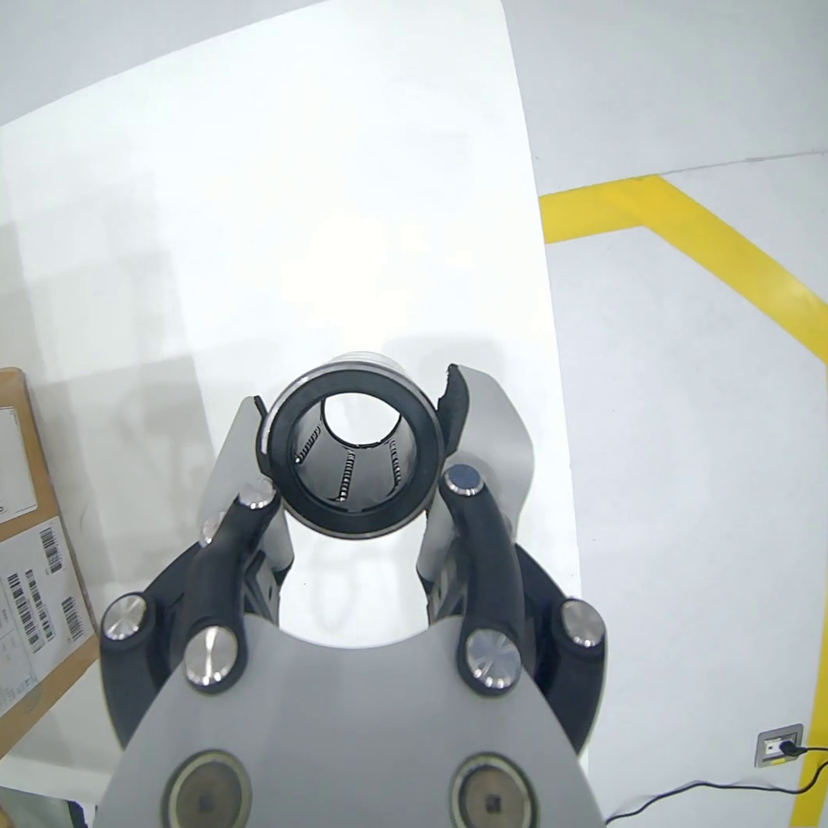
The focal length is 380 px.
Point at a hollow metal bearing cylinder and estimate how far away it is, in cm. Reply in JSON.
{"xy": [340, 487], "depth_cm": 11.2}
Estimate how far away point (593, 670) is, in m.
0.062
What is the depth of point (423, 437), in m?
0.098
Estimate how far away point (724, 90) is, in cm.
65.7
